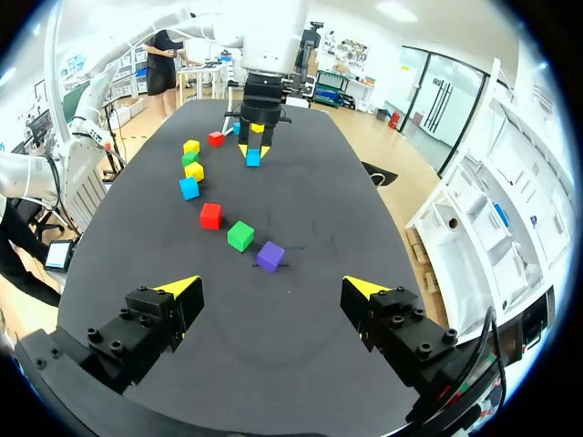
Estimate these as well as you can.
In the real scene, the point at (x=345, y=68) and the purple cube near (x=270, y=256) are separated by 4.56m, point to point.
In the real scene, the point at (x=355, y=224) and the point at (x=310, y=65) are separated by 3.52m, point to point.
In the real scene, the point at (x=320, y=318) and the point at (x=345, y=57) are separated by 4.64m, point to point.
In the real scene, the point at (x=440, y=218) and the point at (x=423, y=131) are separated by 2.98m, point to point.
